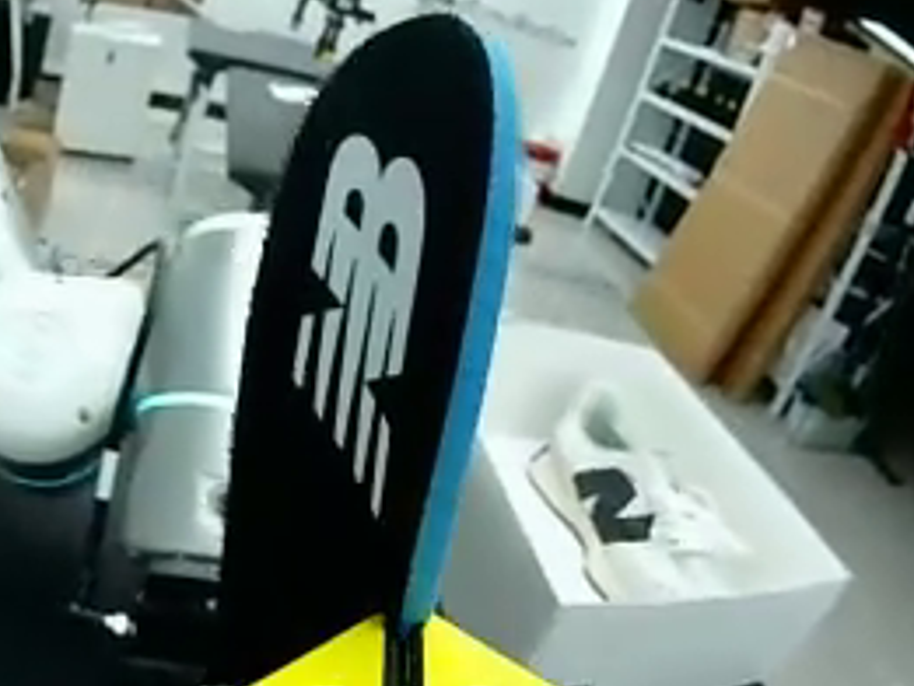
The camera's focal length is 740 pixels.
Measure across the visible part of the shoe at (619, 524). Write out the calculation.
Physical size ≈ 11.4 cm
Endpoints: (585, 555), (675, 476)
Size in pixels = √((675 − 585)² + (555 − 476)²) = 120 px
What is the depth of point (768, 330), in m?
3.223
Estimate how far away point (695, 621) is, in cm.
46.9
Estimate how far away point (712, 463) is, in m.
0.681
